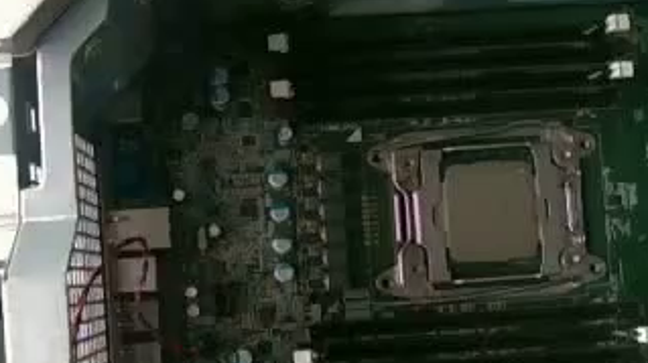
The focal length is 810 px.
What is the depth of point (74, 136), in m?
0.23
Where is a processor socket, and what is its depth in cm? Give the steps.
Pixel: (488, 195)
Edge pixels: (394, 217), (581, 205)
Apparent size = √((581 − 394)² + (217 − 205)²) = 187 px
True size ≈ 8.3 cm
Depth = focal length × true size ÷ apparent size = 810 × 8.3 ÷ 187 = 36.0 cm
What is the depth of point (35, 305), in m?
0.20
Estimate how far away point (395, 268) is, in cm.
35.6
